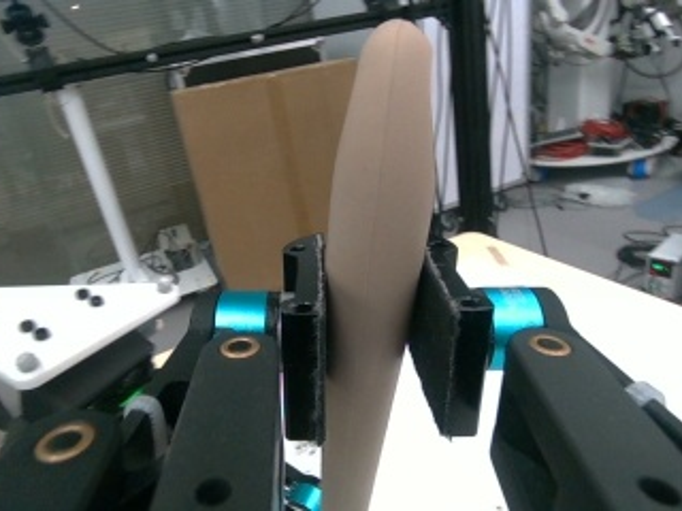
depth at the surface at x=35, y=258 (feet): 7.8
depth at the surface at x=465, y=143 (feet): 4.7
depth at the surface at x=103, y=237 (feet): 8.2
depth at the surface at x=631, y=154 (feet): 8.6
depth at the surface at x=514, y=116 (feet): 7.8
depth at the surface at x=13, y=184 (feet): 7.4
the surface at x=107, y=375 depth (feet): 0.5
